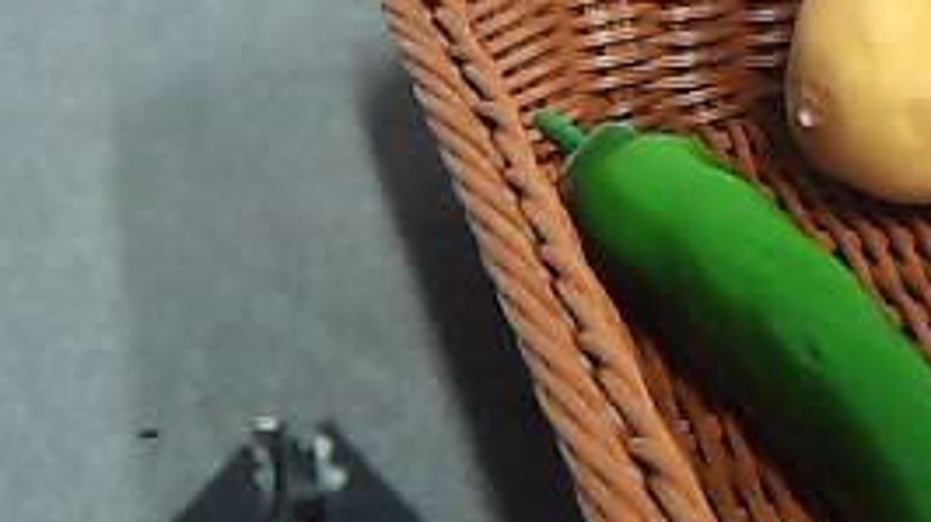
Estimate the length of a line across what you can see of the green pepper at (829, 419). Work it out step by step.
Actual size ~ 3.0 cm
Opposite edges: (776, 455), (921, 358)
Apparent size = sqrt((921 - 776)**2 + (455 - 358)**2) = 174 px
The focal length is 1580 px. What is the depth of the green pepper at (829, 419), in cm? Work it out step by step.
Distance = focal length * actual size / apparent size = 1580 * 3.0 / 174 = 27.2 cm
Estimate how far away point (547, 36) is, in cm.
36.1
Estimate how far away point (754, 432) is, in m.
0.28
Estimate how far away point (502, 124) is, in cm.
27.1
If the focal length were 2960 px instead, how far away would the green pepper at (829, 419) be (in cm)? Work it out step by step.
Distance = focal length * actual size / apparent size = 2960 * 3.0 / 174 = 51.0 cm
